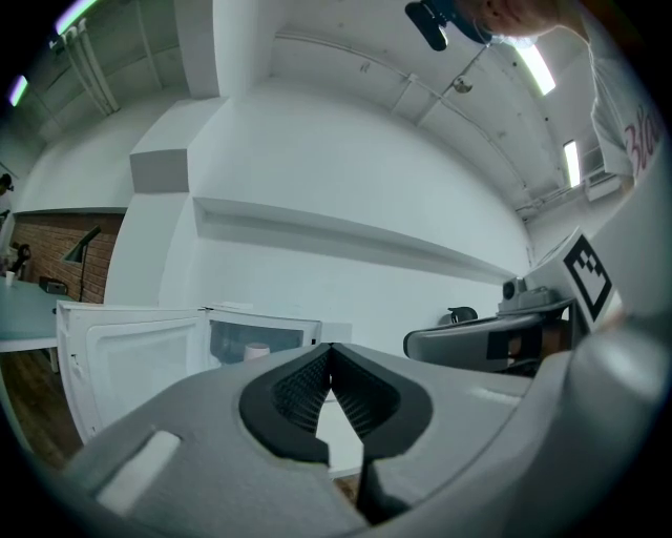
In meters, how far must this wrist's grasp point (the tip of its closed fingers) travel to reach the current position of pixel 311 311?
0.729

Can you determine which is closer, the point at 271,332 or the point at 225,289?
the point at 271,332

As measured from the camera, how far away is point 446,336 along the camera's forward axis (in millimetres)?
87

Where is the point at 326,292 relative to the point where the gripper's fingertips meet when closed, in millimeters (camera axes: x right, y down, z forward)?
(-52, 94, 736)

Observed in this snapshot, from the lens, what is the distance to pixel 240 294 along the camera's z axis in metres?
0.718

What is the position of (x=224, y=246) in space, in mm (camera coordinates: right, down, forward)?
(-582, -101, 738)

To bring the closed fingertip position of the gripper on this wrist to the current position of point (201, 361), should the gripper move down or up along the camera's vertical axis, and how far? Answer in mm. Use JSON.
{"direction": "down", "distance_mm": 224}

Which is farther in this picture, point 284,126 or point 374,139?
point 374,139

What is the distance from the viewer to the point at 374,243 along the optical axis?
1001 millimetres

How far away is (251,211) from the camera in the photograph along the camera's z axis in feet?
2.432

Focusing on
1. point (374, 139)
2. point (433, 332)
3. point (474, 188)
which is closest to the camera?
point (433, 332)

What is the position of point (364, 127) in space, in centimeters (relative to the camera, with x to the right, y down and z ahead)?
(25.7, -115.5, 106.4)

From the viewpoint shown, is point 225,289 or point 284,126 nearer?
point 225,289

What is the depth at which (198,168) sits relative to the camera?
0.568m

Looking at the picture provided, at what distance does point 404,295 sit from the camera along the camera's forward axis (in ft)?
3.245

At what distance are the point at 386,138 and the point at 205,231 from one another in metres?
1.535

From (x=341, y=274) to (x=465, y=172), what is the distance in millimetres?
2180

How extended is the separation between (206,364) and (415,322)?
3.697 ft

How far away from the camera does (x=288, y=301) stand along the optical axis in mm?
780

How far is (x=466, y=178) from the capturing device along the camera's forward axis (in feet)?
4.871

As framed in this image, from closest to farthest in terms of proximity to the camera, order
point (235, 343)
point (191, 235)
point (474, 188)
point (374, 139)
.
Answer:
1. point (235, 343)
2. point (191, 235)
3. point (374, 139)
4. point (474, 188)

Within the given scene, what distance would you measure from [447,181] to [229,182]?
5.926 feet

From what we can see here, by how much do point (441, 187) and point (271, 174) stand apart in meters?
1.387

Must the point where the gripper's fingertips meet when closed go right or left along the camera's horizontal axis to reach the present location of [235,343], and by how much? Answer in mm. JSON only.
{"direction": "left", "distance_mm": 320}

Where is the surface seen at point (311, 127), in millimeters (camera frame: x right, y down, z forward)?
(-158, -961, 890)

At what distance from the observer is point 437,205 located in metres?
1.078

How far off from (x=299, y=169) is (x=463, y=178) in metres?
1.941
